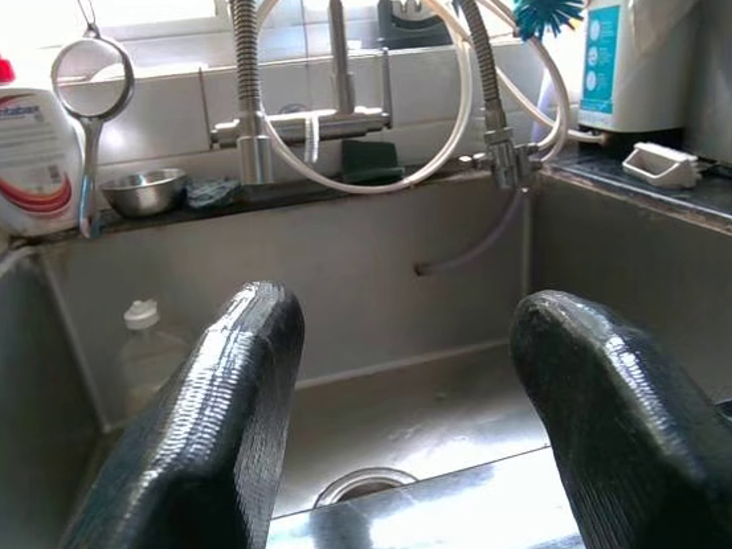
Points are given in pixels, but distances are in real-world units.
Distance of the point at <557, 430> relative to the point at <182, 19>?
65.5 cm.
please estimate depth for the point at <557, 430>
8.6 cm.
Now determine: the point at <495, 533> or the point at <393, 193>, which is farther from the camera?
The point at <393, 193>.
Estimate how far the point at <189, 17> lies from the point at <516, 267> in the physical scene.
48.1 cm.
